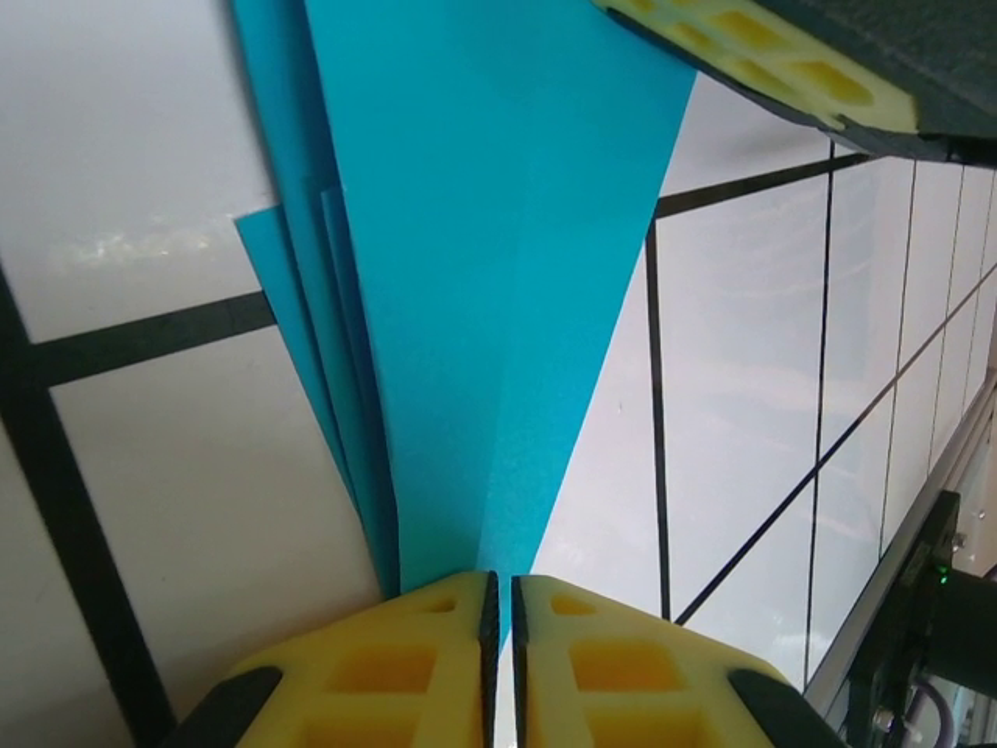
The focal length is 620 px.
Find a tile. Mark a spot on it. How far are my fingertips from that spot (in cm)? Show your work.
Where the fingertips would meet: pixel (504, 602), depth ≈ 9.4 cm
Tile: pixel (223, 505), depth ≈ 6.7 cm
Forward = object depth − fingertip depth = 6.7 − 9.4 = -2.7 cm
Right of the fingertips ≈ -3.1 cm
Down from the fingertips ≈ -2.0 cm
Distance = √(forward² + right² + down²) = √((-2.7)² + (-3.1)² + (-2.0)²) = 4.6 cm
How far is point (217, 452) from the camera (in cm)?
6.5
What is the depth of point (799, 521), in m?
0.208
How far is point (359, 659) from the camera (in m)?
0.071
